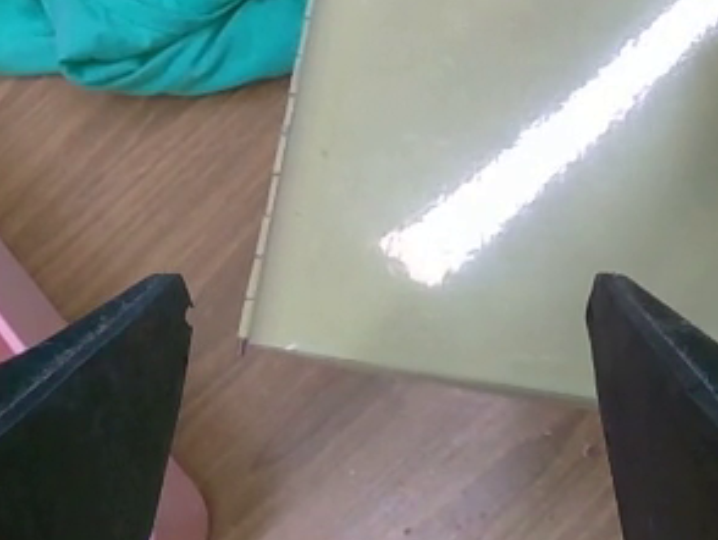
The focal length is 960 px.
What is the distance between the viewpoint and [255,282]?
257mm

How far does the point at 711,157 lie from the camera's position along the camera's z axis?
9.43 inches

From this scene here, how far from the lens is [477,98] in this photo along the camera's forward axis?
0.250 m

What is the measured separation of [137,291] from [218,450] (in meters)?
0.332

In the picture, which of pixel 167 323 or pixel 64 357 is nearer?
pixel 64 357

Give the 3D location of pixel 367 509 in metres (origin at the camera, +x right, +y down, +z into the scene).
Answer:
(0.004, 0.105, 0.436)

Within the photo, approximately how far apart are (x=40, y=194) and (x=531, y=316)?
0.337 meters

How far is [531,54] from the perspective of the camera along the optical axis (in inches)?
9.83

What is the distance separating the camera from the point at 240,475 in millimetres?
452

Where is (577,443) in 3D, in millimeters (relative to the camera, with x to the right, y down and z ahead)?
(95, 75, 418)

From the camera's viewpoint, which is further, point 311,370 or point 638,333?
point 311,370

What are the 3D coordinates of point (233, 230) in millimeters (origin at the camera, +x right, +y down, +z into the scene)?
(-61, -20, 472)

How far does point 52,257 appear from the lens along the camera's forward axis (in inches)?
19.41

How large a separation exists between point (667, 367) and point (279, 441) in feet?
1.181

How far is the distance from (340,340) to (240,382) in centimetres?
22.3

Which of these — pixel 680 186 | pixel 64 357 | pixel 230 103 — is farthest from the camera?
pixel 230 103

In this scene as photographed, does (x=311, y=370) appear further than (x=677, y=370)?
Yes

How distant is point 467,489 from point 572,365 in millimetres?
204

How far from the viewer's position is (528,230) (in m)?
0.243

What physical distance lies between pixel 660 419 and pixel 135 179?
0.415 metres

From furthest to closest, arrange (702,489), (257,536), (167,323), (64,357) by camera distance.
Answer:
(257,536), (167,323), (64,357), (702,489)

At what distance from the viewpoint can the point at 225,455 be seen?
455mm

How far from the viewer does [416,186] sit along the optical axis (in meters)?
0.249
